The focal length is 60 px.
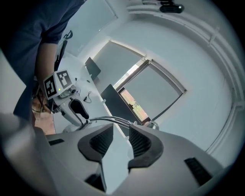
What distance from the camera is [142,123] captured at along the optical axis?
87.1 cm

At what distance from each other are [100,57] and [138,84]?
4.111 feet

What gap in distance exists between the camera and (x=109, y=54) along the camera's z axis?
1.20 metres

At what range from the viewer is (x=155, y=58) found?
73.0 cm

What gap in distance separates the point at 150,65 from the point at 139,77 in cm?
29.0

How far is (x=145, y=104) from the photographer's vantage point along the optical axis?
2.734 ft

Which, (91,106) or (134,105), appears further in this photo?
(134,105)

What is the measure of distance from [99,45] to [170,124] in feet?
7.58

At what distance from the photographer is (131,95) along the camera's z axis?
0.94 m

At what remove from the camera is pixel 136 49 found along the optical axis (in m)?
0.90

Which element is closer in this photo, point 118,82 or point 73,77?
point 73,77

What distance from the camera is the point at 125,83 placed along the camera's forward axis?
100.2 cm

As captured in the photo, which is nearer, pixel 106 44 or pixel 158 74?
pixel 158 74

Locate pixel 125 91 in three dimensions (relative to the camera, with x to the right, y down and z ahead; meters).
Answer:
(0.072, -0.098, 1.085)

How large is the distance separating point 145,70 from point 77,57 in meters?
1.82

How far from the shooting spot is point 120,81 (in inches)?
41.40

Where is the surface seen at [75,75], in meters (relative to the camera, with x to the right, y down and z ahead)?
(-0.674, -0.310, 0.683)
